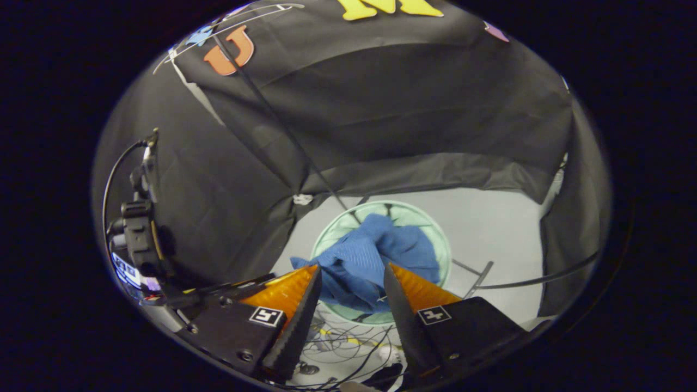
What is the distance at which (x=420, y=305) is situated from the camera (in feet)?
0.248

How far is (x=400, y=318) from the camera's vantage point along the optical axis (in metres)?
0.080

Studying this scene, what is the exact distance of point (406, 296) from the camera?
8.6cm

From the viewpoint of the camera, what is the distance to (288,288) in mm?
98

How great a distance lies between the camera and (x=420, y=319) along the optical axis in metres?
0.059

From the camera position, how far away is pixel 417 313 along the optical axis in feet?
0.211

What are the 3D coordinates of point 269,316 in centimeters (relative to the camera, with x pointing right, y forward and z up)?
(-3.8, 5.9, -6.3)

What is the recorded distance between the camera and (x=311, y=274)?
123 mm

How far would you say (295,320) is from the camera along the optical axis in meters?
0.066

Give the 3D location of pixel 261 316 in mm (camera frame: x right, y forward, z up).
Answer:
(-43, 58, -64)

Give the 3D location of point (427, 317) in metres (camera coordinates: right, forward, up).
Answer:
(0.036, 0.058, -0.062)

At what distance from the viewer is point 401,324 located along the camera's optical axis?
2.95 inches
